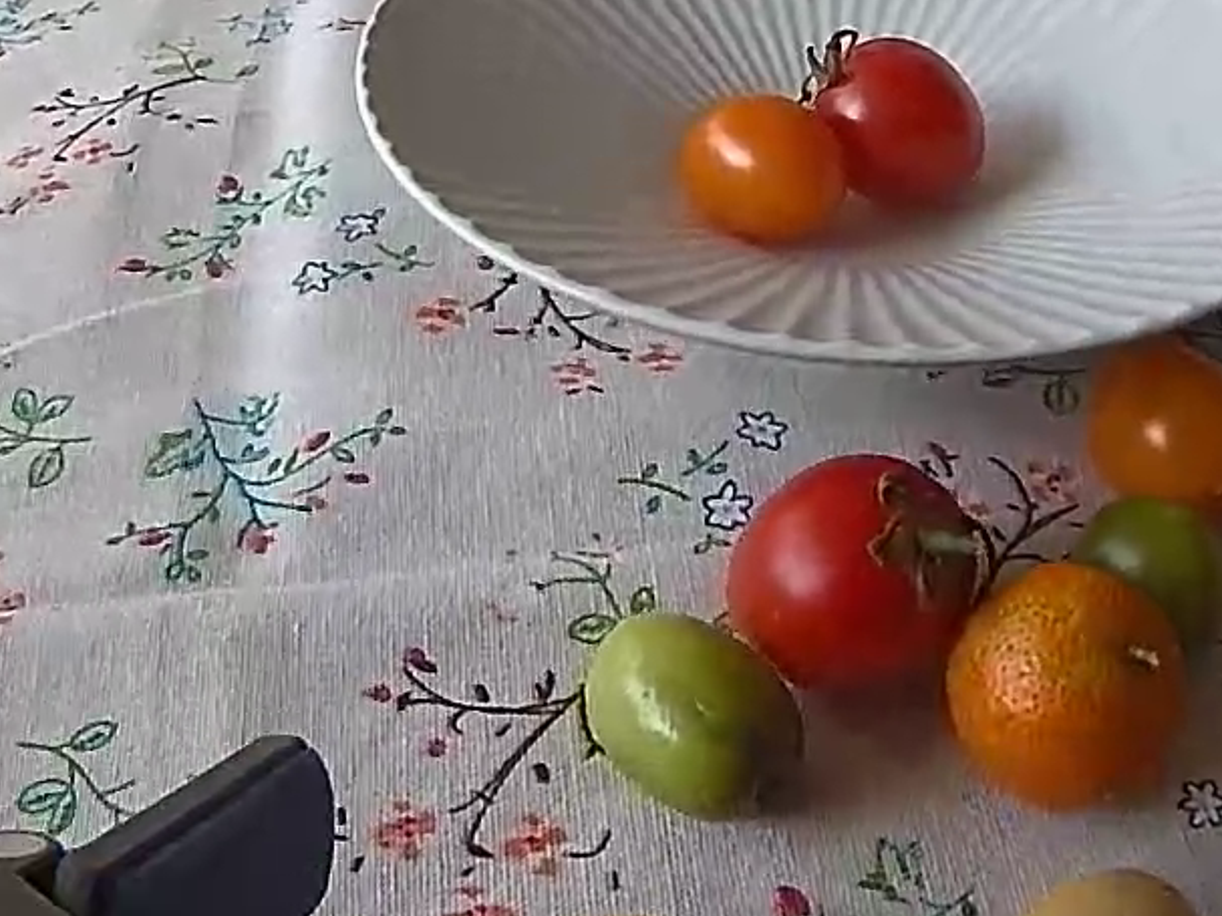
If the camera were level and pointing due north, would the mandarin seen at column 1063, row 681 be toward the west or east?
east
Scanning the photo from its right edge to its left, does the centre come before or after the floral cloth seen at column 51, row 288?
before
